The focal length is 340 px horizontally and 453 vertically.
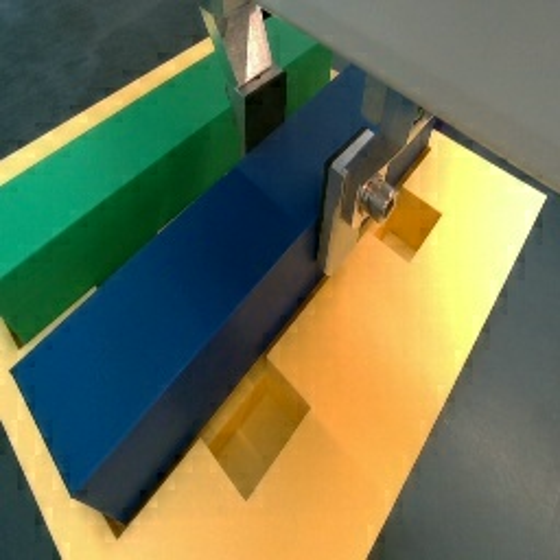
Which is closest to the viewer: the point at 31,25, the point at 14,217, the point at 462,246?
the point at 14,217

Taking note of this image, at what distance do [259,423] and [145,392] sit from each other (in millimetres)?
66

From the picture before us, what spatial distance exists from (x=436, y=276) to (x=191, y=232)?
10.7 cm

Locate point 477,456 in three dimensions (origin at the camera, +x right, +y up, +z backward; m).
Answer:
(0.101, -0.064, -0.168)

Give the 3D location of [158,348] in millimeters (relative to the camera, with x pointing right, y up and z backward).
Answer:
(-32, -14, -96)

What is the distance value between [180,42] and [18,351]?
0.916 feet

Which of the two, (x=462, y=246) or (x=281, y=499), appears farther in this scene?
(x=462, y=246)

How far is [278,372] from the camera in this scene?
0.432ft

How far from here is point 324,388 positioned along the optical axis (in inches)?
5.01

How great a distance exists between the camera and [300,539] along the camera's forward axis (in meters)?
0.104

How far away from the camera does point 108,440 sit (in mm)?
84

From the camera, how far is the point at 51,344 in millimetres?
95

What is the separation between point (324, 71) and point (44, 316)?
7.17 inches

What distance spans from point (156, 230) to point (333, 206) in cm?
9.3

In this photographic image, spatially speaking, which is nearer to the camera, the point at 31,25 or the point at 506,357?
the point at 506,357

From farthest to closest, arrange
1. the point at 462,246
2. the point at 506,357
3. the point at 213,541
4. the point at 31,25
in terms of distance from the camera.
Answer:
the point at 31,25 > the point at 506,357 > the point at 462,246 > the point at 213,541

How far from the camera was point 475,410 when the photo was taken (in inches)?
7.02

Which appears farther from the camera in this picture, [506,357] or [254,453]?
[506,357]

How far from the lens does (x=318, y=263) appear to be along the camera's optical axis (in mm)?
140

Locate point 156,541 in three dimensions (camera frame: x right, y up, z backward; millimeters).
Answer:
(-36, -60, -105)

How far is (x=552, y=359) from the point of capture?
0.192 metres

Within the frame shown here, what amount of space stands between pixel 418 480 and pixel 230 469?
0.300 feet

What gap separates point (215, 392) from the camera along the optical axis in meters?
0.117
